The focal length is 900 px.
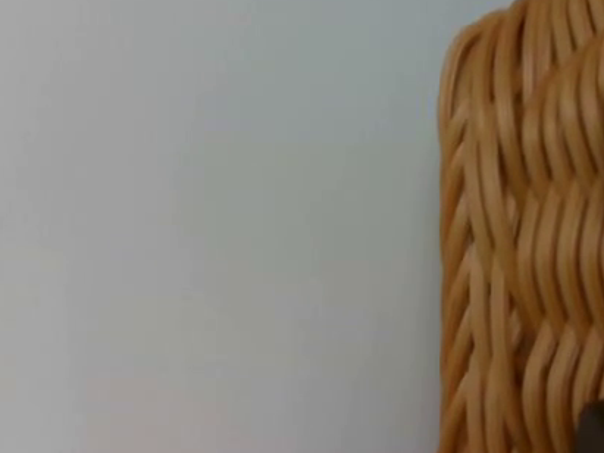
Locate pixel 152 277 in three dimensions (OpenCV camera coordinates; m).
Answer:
(-0.032, 0.011, 0.195)

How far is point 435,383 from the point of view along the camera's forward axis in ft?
0.768

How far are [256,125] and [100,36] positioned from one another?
4.1cm

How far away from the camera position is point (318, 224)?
221 millimetres

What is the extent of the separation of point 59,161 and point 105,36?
0.098ft

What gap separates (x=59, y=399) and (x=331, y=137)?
91 millimetres

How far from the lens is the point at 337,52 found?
0.758ft

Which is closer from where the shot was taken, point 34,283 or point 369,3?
point 34,283

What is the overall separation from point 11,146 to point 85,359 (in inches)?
1.77

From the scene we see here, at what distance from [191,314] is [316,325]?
0.033m

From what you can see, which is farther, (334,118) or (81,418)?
(334,118)

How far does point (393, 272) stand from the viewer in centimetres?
23.1

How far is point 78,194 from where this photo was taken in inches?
7.45

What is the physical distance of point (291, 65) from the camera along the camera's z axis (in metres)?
0.223

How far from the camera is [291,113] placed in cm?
22.1

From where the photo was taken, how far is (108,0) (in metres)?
0.199

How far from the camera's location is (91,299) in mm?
188

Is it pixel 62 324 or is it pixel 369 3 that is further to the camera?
pixel 369 3

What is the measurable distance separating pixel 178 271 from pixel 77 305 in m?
0.023

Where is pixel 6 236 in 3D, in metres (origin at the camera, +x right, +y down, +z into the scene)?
(-0.057, 0.002, 0.180)

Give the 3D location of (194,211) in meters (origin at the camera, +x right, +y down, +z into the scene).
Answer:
(-0.024, -0.003, 0.203)
